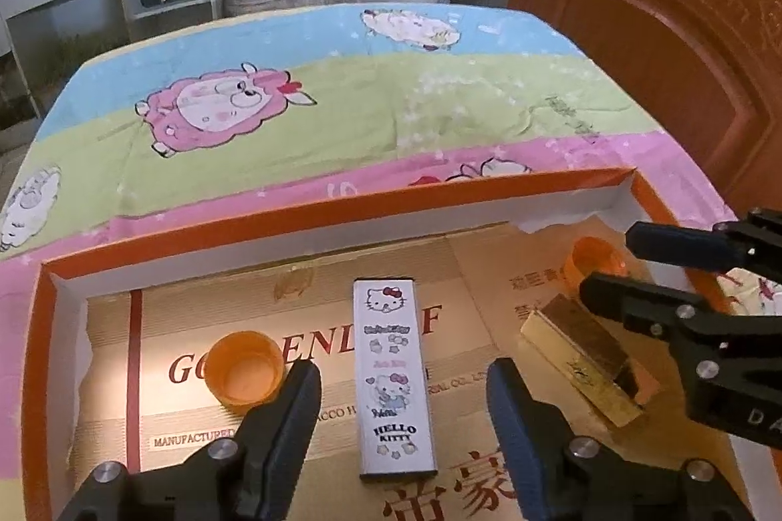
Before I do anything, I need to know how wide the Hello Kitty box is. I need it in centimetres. The physical width of the Hello Kitty box comes out to 2.4 cm.
